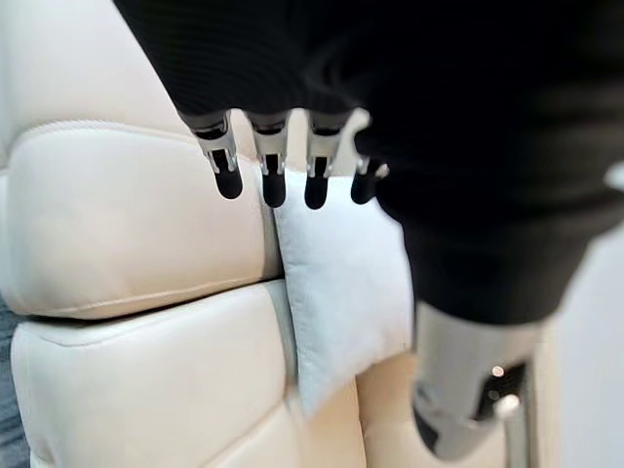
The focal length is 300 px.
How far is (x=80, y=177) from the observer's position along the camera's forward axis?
0.945 feet

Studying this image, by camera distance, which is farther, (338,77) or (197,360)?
(197,360)

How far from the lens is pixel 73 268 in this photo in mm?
295

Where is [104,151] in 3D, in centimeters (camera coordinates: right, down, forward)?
(-20.4, -9.6, 29.6)

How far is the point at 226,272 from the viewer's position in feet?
1.355

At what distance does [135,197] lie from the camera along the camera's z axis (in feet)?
1.025

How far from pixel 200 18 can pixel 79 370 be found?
14.29 inches

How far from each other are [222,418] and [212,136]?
1.224 feet

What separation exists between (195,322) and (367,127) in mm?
361

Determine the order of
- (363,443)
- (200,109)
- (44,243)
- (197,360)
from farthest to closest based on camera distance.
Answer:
1. (363,443)
2. (197,360)
3. (44,243)
4. (200,109)

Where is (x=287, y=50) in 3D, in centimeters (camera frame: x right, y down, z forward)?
(-0.6, -4.1, 6.2)

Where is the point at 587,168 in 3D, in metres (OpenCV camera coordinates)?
(0.044, -0.013, 0.050)

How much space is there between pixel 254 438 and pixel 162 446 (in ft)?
0.454

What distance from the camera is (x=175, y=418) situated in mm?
340

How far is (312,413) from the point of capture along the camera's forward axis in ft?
1.777

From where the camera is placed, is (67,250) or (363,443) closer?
(67,250)

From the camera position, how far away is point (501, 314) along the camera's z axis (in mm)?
63

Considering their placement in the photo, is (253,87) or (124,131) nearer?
(253,87)

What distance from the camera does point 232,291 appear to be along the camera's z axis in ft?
1.417

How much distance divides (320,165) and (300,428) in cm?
50.1

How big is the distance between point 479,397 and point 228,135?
13.2 centimetres

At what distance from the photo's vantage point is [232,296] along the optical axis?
1.389ft

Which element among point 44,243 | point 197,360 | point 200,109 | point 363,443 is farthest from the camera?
point 363,443
